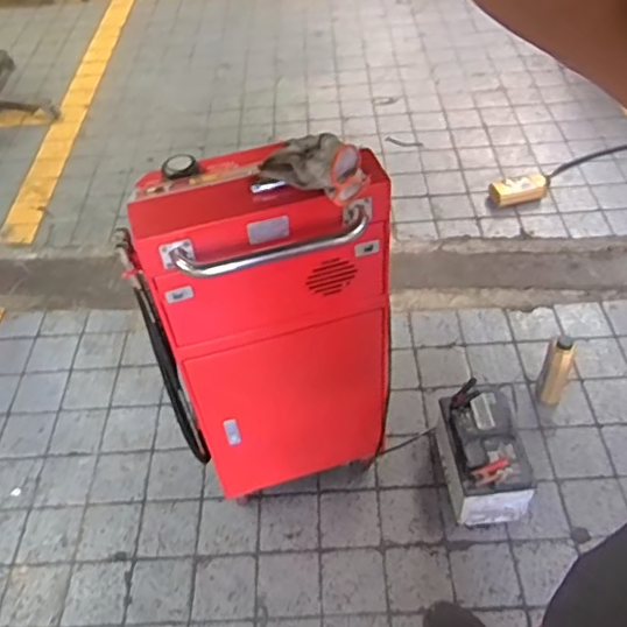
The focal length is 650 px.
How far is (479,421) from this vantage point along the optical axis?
5.154 ft

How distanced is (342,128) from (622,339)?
1.475 meters

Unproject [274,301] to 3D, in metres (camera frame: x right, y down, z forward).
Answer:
(-0.070, -0.022, 1.159)

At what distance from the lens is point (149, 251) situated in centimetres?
100.8

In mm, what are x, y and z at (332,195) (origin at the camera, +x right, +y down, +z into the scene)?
(30, -182, 999)

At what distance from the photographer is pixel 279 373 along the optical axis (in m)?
1.339

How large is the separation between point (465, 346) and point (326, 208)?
105.5 cm

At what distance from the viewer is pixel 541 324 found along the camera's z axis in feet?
6.511

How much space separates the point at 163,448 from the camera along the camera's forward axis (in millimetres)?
1811

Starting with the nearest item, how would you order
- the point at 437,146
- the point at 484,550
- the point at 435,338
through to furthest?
the point at 484,550 → the point at 435,338 → the point at 437,146

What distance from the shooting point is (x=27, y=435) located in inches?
74.20

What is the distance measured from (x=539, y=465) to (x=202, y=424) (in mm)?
892

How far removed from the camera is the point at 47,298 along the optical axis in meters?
2.265

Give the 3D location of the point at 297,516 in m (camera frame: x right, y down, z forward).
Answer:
(-0.040, 0.517, 1.651)

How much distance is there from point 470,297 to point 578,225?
0.569 metres

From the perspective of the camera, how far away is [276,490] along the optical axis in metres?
1.701

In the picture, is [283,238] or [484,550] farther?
[484,550]

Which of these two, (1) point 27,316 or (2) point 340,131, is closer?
(1) point 27,316

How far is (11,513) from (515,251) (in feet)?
5.703

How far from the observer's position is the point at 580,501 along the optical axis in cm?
161.8

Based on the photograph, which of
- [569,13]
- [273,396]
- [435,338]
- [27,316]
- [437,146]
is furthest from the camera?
[437,146]

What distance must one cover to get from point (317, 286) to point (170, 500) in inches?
33.56

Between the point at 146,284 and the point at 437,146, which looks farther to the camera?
the point at 437,146
